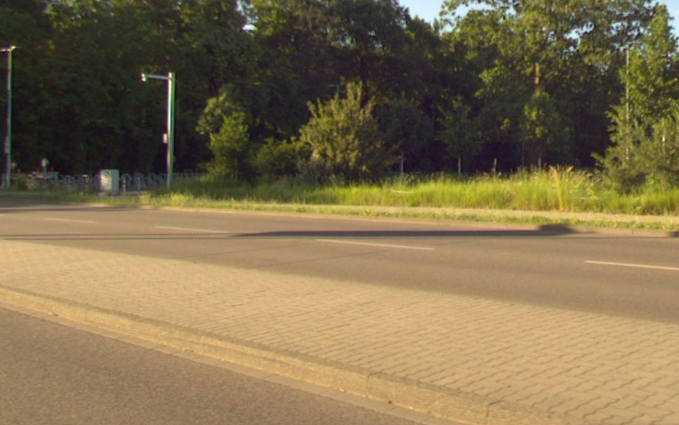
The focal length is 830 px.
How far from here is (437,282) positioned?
1069 centimetres

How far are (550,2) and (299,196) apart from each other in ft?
123

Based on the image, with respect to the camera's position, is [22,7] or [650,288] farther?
[22,7]

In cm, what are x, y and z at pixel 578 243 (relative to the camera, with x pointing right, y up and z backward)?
(445, -58, -1515)

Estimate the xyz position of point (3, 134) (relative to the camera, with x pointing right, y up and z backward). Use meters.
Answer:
(-23.91, 5.66, -64.89)

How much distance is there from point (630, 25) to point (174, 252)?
195ft

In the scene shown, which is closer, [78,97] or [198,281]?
[198,281]

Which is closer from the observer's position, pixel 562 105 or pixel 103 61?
pixel 103 61

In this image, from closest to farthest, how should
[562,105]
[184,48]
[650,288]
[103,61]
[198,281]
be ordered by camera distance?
1. [650,288]
2. [198,281]
3. [103,61]
4. [562,105]
5. [184,48]

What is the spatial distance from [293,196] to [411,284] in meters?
25.3

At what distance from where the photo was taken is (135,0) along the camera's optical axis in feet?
247

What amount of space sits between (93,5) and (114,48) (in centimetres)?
879

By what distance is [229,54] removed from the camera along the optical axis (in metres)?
75.4

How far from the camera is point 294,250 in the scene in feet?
51.5

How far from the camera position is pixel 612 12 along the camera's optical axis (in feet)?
213

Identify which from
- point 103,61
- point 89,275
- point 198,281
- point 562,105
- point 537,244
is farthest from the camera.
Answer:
point 562,105

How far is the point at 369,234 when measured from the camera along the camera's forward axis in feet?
62.5

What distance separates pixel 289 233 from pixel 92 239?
4475 millimetres

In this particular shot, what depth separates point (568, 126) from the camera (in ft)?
237

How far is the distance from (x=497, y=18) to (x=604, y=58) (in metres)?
10.3

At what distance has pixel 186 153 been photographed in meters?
77.0

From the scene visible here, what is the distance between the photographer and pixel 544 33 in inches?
2521

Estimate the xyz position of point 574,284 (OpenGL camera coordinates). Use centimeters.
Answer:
(283, -85, -980)
